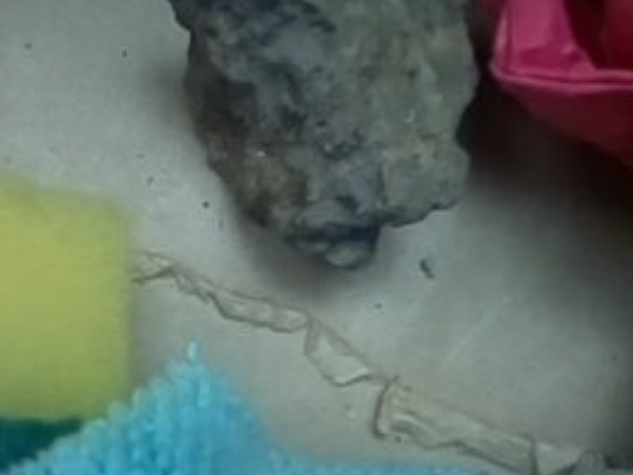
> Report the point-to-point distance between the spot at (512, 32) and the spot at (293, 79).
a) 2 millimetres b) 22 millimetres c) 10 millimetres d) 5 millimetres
b)
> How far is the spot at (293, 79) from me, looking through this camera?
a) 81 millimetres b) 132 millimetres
a)
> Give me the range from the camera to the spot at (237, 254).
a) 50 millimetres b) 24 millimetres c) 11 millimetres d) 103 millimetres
d)
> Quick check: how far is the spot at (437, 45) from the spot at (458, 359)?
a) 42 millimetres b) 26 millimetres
a)
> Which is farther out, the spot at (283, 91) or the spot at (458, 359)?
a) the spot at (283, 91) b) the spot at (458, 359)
b)
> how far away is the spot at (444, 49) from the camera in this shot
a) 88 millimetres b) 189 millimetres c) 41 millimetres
a)
